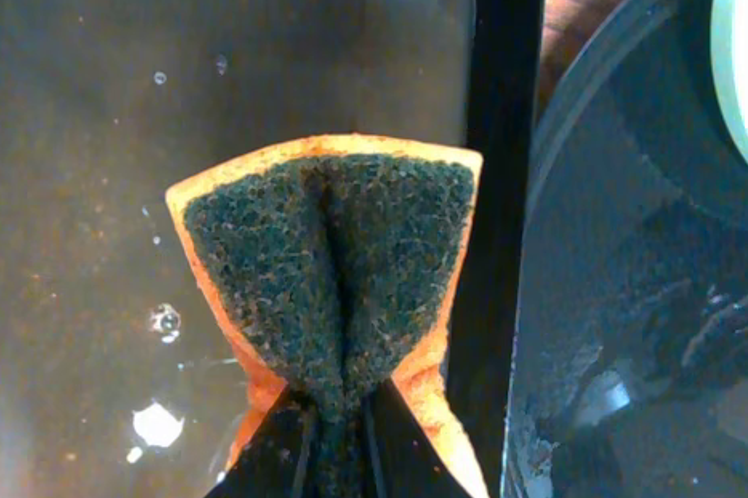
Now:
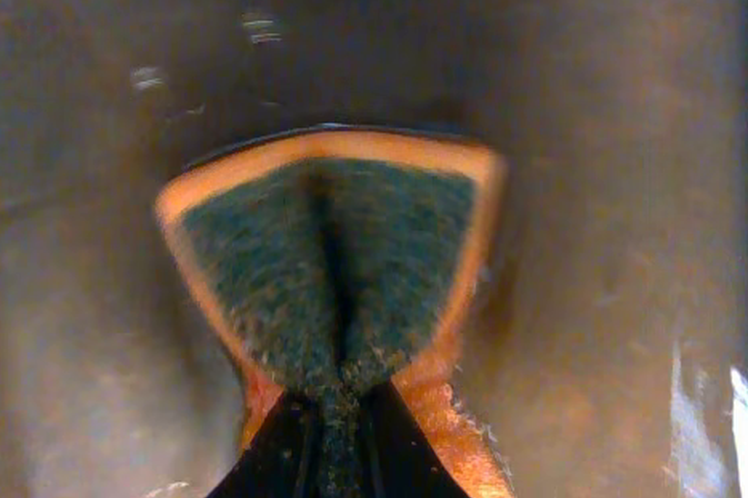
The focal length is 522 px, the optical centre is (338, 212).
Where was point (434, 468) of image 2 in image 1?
on the gripper
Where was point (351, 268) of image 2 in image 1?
moved
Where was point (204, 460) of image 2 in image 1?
[144, 291]
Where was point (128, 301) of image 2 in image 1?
[120, 186]
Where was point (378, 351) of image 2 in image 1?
moved
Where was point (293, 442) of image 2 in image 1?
on the gripper
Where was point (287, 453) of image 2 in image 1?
on the gripper
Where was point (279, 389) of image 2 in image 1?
on the gripper
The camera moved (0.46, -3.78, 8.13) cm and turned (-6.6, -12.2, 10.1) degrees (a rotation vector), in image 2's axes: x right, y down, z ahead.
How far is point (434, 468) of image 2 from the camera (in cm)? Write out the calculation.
Same point in image 1: it moves with the camera, so can't triangulate
Depth by eye: about 6.3 cm
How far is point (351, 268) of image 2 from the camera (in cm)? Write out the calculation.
Same point in image 1: it moved, so can't triangulate
Depth by eye: about 9.1 cm
